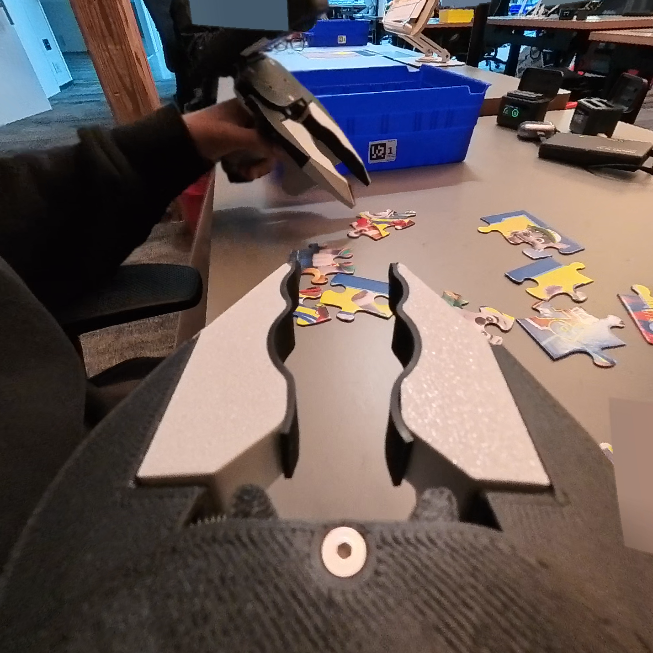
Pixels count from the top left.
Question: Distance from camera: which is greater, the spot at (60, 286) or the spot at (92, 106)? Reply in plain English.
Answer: I think the spot at (92, 106).

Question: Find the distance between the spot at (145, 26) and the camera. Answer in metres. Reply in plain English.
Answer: 4.256 metres.

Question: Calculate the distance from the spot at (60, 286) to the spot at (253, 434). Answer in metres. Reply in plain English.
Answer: Close to 0.391 metres.

